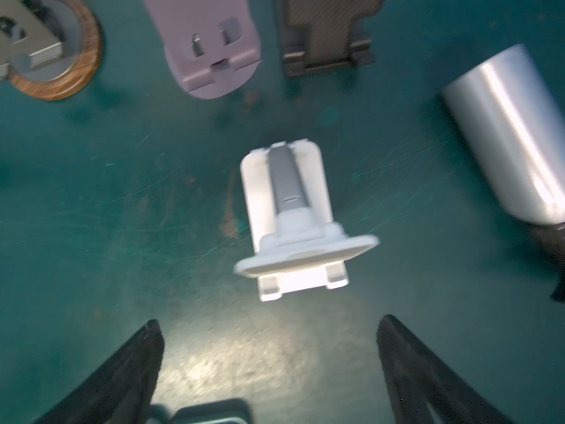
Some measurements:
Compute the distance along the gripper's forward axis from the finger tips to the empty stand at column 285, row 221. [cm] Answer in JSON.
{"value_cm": 4.4}
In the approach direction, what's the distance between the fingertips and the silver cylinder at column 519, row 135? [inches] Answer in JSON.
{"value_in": 3.8}
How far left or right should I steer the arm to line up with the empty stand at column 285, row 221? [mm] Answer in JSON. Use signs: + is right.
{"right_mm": 12}
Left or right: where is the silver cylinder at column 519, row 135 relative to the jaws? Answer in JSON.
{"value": "right"}
